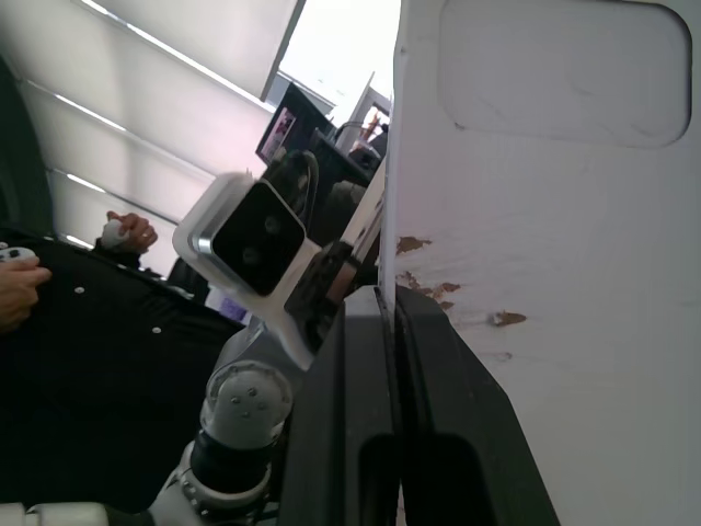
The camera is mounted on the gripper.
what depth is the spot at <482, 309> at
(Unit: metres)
0.117 metres.
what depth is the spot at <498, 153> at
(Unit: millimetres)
131 millimetres.
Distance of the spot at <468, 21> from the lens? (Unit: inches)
5.3 inches.
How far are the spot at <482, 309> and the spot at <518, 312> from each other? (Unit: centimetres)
1.1 centimetres.
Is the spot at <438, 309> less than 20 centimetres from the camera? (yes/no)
Yes.
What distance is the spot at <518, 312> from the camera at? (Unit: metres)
0.119 metres.
